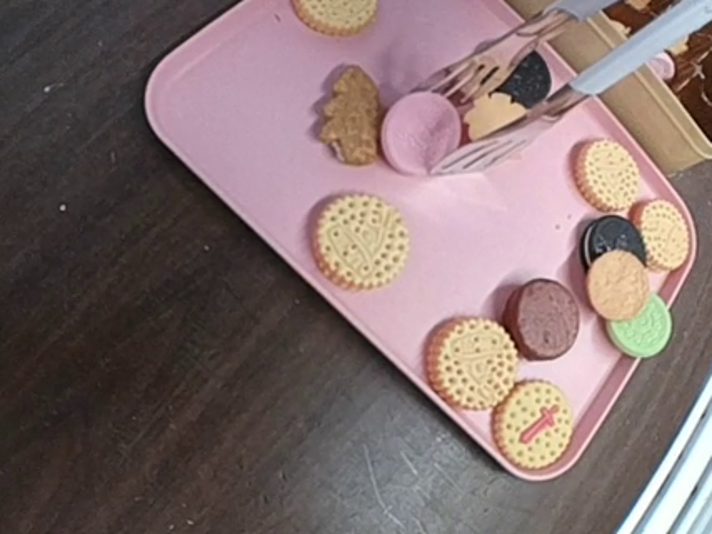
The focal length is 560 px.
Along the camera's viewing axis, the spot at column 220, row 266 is 266 mm out.
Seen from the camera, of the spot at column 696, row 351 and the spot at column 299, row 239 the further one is the spot at column 696, row 351.
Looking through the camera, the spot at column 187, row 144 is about 269 mm away.
